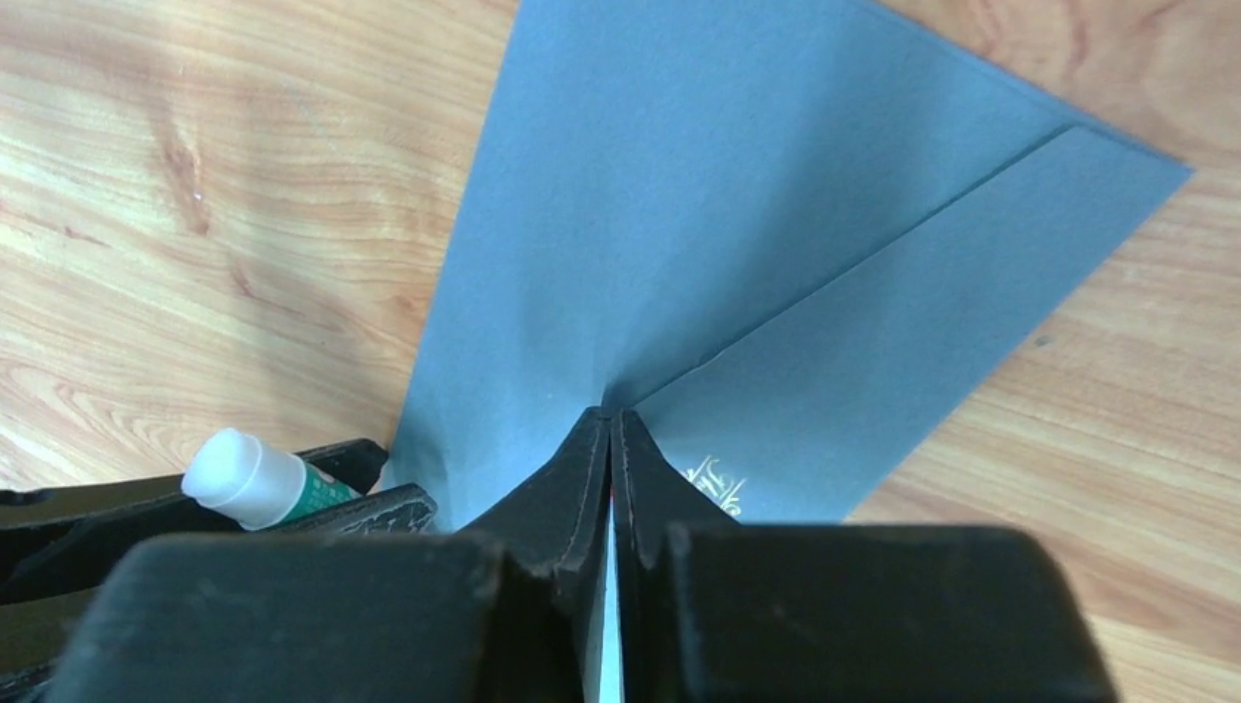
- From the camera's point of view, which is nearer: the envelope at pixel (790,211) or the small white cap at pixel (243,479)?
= envelope
